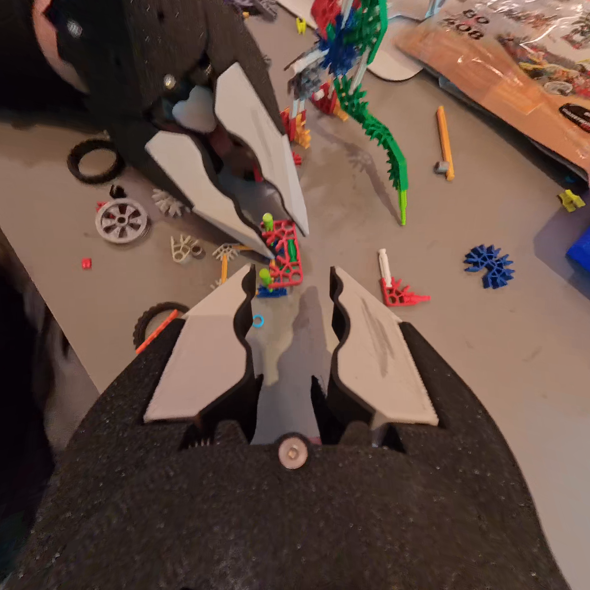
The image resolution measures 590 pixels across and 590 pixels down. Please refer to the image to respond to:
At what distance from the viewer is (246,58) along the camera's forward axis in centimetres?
13.0

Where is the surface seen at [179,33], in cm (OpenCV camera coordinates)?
(-5.6, -12.8, 12.1)

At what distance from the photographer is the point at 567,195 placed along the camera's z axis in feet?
0.733

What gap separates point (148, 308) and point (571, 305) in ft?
1.085

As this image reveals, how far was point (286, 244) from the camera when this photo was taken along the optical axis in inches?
6.62

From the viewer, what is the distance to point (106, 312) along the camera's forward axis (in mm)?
186

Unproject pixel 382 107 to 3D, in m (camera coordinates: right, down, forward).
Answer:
(0.089, -0.192, 0.254)

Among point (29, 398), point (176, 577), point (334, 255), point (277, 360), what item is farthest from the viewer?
point (29, 398)

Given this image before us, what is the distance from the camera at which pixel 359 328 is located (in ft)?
0.295

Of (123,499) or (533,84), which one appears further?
(533,84)

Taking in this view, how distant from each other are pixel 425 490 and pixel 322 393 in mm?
134

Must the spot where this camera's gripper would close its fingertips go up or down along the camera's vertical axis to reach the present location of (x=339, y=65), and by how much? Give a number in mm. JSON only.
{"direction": "up", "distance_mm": 158}

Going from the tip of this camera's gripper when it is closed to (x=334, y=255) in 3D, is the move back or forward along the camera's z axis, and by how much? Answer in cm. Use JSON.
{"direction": "forward", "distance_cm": 5.4}

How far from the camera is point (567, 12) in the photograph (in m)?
0.294

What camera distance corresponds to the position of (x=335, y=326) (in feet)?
0.372

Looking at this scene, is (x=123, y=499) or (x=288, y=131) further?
(x=288, y=131)

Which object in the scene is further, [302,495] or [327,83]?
[327,83]

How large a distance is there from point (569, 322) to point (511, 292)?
0.159 feet

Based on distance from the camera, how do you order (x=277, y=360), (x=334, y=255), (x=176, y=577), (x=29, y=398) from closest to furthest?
(x=176, y=577) → (x=277, y=360) → (x=334, y=255) → (x=29, y=398)

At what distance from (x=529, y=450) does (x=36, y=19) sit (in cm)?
43.6

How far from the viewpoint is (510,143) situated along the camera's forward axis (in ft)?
0.809

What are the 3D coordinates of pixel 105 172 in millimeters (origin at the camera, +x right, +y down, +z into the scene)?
(-162, -105, 212)

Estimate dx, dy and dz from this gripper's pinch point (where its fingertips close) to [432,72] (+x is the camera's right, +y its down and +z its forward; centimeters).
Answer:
(14.5, -22.1, 11.0)

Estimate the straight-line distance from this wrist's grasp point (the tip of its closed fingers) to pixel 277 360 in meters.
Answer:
0.071

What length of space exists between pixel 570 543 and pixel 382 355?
215 mm

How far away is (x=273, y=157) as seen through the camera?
15.1 cm

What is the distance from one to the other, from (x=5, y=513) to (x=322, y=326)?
319mm
